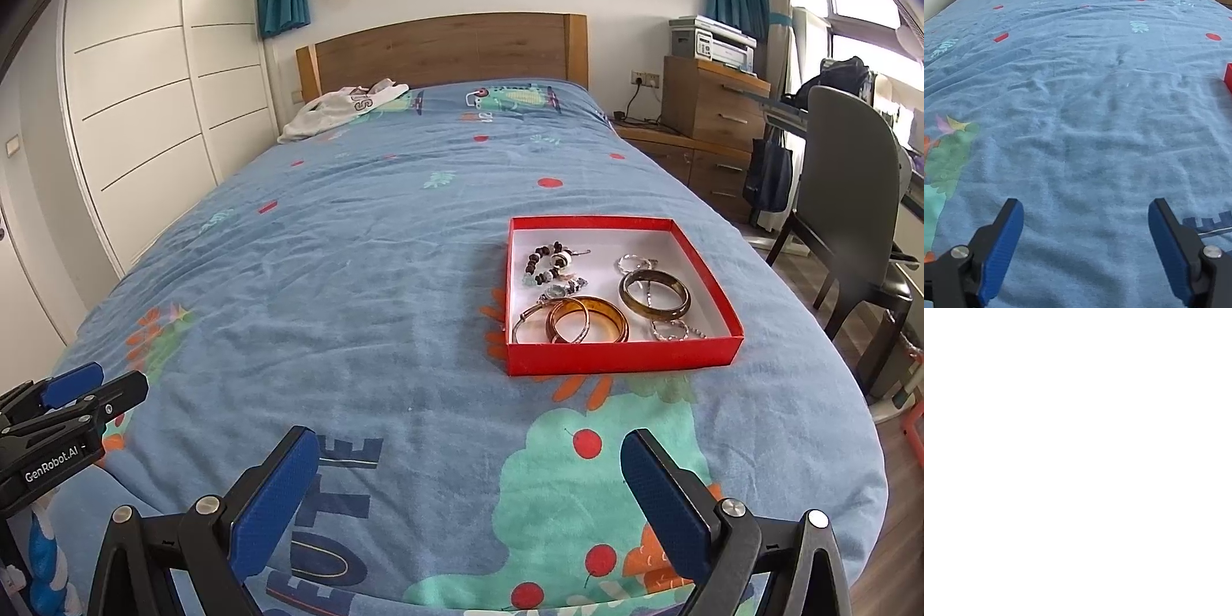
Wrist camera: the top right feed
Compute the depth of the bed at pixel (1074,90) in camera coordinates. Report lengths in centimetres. Close to 38.9 centimetres.
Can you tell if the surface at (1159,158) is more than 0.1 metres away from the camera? yes
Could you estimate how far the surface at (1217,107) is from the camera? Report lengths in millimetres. The surface at (1217,107) sits about 338 millimetres away.
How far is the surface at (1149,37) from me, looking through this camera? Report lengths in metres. The surface at (1149,37) sits about 0.522 metres away.
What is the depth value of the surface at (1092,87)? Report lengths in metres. The camera is 0.390 metres from the surface at (1092,87).
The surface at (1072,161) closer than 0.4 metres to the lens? yes
